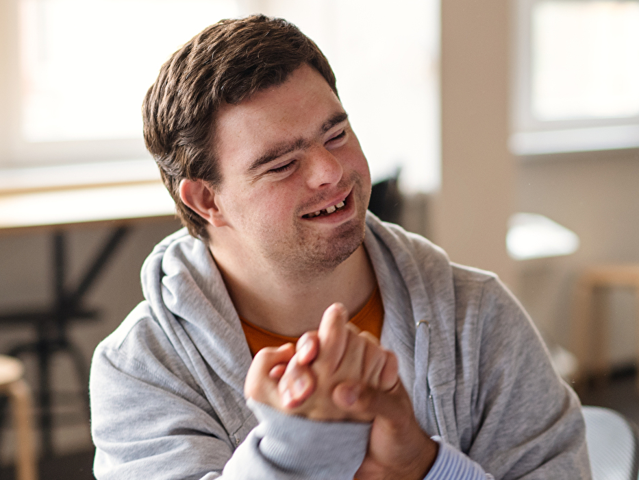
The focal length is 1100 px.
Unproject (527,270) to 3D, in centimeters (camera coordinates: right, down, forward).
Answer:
(74, 11, 387)

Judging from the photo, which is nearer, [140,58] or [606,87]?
[140,58]

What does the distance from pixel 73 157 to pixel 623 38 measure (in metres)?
2.33

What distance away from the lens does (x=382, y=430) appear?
1.01 meters

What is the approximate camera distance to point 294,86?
118cm

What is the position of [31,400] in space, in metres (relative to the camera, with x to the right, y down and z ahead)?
(-0.83, 0.46, 3.25)

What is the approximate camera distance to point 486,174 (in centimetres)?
328

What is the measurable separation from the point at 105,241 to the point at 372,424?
2428 millimetres

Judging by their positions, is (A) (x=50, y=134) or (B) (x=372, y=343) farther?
(A) (x=50, y=134)

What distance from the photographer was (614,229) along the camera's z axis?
4297 mm

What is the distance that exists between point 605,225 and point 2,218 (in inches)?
97.4

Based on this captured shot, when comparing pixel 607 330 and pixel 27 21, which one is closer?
pixel 27 21

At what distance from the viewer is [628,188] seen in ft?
14.2

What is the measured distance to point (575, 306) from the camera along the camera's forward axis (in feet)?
13.7

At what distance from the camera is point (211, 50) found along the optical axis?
117 centimetres

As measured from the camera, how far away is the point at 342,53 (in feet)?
11.3

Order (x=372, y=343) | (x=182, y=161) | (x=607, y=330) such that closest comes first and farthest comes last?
(x=372, y=343), (x=182, y=161), (x=607, y=330)

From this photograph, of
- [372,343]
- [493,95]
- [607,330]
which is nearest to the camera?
[372,343]

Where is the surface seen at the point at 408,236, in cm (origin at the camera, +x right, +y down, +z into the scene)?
(11, 0, 139)

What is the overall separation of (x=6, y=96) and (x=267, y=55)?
2.36 metres

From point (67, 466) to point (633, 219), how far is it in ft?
7.82

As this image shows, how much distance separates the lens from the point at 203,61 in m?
1.17

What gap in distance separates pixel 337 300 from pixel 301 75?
0.88 feet
